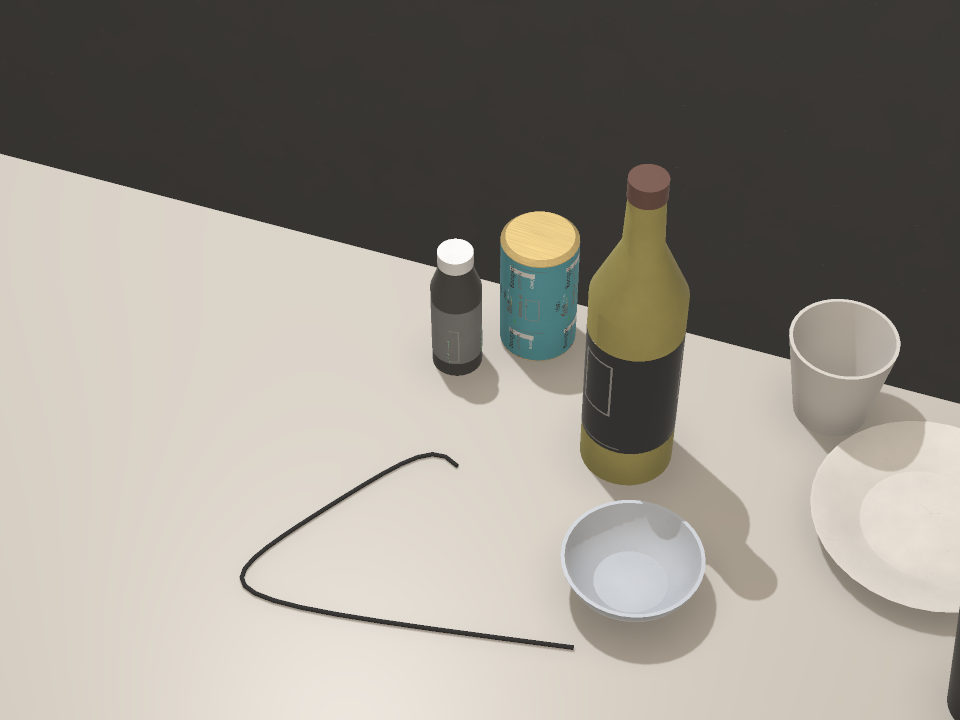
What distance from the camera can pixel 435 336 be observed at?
5.082 feet

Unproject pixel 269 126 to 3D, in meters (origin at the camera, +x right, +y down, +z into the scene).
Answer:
(-0.245, -0.272, 2.135)

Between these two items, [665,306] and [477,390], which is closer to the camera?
[665,306]

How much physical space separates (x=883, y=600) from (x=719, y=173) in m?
0.654

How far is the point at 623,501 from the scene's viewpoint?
1434 mm

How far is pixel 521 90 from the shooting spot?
1957 mm

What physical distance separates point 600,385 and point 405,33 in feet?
2.223

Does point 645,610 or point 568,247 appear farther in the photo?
point 568,247

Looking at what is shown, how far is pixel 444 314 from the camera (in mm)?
1518

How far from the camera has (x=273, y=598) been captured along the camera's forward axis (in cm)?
141.3

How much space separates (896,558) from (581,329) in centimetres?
34.5

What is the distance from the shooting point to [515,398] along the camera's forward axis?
1.554 meters

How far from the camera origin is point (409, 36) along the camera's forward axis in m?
1.959

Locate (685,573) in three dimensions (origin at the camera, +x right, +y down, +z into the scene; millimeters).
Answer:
(159, 165, 1413)

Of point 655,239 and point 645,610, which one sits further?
point 645,610

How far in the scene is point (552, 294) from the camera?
59.79 inches

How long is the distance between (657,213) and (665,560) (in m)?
0.292

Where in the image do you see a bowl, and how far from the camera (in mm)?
[633,560], 1435 mm
